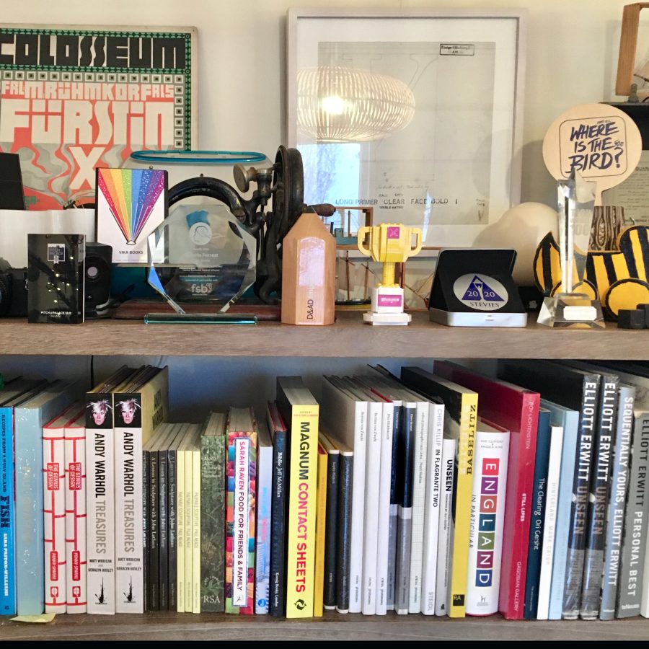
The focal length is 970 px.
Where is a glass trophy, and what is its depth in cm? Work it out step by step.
Location: (573, 259)
Edges: (570, 326), (577, 171)
Apparent size = sqrt((577 - 570)^2 + (326 - 171)^2) = 155 px
Real size ≈ 21.0 cm
Depth = focal length * real size / apparent size = 970 * 21.0 / 155 = 131.4 cm
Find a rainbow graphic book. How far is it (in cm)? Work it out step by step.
Location: (129, 210)
Edges: (122, 262), (135, 169)
Apparent size = sqrt((135 - 122)^2 + (262 - 169)^2) = 94 px
Real size ≈ 13.6 cm
Depth = focal length * real size / apparent size = 970 * 13.6 / 94 = 140.3 cm
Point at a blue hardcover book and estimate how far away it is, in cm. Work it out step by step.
Location: (33, 491)
Edges: (24, 614), (46, 385)
Apparent size = sqrt((46 - 24)^2 + (614 - 385)^2) = 230 px
Real size ≈ 30.0 cm
Depth = focal length * real size / apparent size = 970 * 30.0 / 230 = 126.5 cm
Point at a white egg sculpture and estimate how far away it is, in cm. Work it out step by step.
Location: (521, 236)
Edges: (513, 279), (541, 202)
Apparent size = sqrt((541 - 513)^2 + (279 - 202)^2) = 82 px
Real size ≈ 12.3 cm
Depth = focal length * real size / apparent size = 970 * 12.3 / 82 = 145.5 cm
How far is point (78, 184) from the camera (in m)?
1.57
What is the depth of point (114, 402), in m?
1.26
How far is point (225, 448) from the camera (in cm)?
128.5
